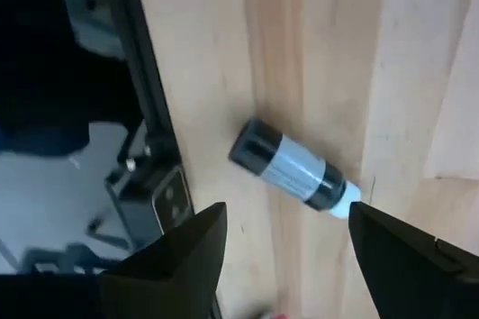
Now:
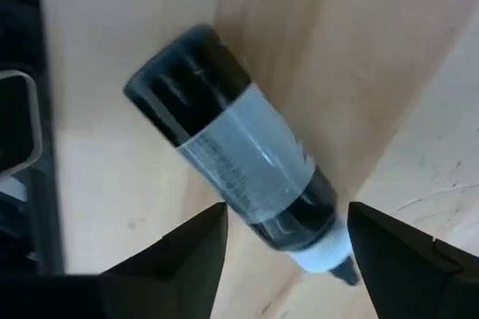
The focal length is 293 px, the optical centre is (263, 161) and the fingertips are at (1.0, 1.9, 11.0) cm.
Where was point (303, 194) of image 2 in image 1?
[323, 181]
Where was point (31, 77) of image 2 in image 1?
[180, 168]
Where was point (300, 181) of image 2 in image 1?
[319, 175]
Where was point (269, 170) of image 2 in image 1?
[304, 173]
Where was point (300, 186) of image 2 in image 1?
[319, 177]
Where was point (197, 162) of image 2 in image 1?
[271, 180]
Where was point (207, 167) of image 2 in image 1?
[277, 181]
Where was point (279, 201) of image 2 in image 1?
[312, 187]
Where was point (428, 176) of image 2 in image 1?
[394, 142]
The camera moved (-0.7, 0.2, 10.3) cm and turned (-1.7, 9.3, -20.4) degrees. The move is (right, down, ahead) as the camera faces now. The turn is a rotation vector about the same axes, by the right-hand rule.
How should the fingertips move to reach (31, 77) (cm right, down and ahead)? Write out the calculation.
Match in image 1: (180, 168)
Lens distortion: small
With the camera's turn undone = (180, 168) rotated by (1.7, -9.3, 20.4) degrees = (131, 120)
Parallax in x = 131 - 31 = 100 px
Pixels from centre = 131 - 263 = -132 px
Depth = (focal length * move right - pixels from centre * move ahead) / parallax = (293 * (-0.7) - (-132) * 10.3) / 100 = (-205.1 - (-1359.6)) / 100 = 1154.5 / 100 = 11.5 cm
Right of the camera = (x - centre x) * depth / focal length = (31 - 263) * 11.5 / 293 = -9.1 cm
Down from the camera = (y - centre y) * depth / focal length = (77 - 161) * 11.5 / 293 = -3.3 cm
From the fingertips = (right, down, depth) - fingertips = (-9.1, -3.3, 11.5) - (1.0, 1.9, 11.0) = (-10.1, -5.2, 0.5) cm
Between the fingers? no
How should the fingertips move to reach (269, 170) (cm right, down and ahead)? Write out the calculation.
Match in image 1: (304, 173)
Lens distortion: small, but there's too little parallax to triangulate reliably
Depth ~ 9.0 cm
Right of the camera = (x - centre x) * depth / focal length = (269 - 263) * 9.0 / 293 = 0.2 cm
Down from the camera = (y - centre y) * depth / focal length = (170 - 161) * 9.0 / 293 = 0.3 cm
From the fingertips = (right, down, depth) - fingertips = (0.2, 0.3, 9.0) - (1.0, 1.9, 11.0) = (-0.8, -1.6, -2.0) cm
Between the fingers? no
